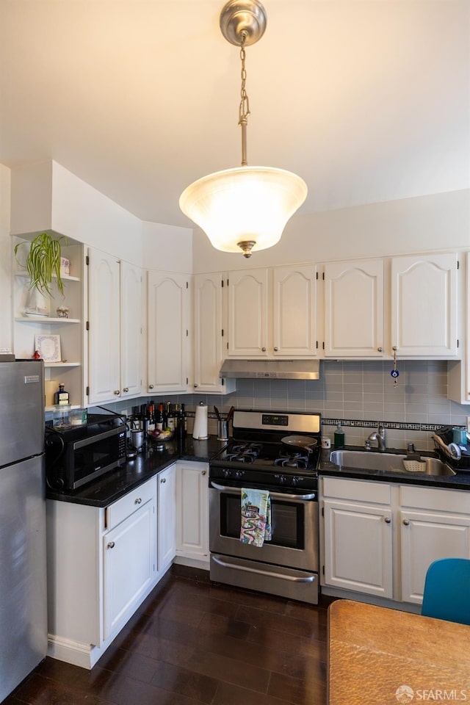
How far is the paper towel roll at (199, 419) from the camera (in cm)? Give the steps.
Edges: (200, 402), (200, 440)
Real size ≈ 34.0 cm
Size in pixels = 440 - 402 = 38 px
Focal length ≈ 320 px
Depth = focal length · real size / size in pixels = 320 · 34.0 / 38 = 286.3 cm
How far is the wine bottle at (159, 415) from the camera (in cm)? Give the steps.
Edges: (159, 403), (160, 431)
Real size ≈ 25.8 cm
Size in pixels = √((160 - 159)² + (431 - 403)²) = 28 px
Depth = focal length · real size / size in pixels = 320 · 25.8 / 28 = 294.9 cm
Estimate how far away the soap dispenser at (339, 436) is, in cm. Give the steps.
Edges: (339, 424), (339, 449)
Real size ≈ 20.8 cm
Size in pixels = 449 - 424 = 25 px
Depth = focal length · real size / size in pixels = 320 · 20.8 / 25 = 266.2 cm
